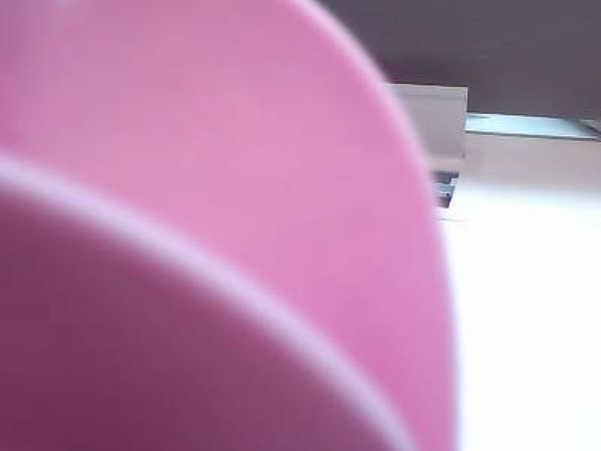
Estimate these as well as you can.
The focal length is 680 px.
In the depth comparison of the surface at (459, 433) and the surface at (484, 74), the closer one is the surface at (459, 433).
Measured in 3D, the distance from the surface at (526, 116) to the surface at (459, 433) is 0.343 meters.
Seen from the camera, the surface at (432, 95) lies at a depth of 0.541 meters.
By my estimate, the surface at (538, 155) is 0.536 meters from the camera.
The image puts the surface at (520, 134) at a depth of 0.576 meters.
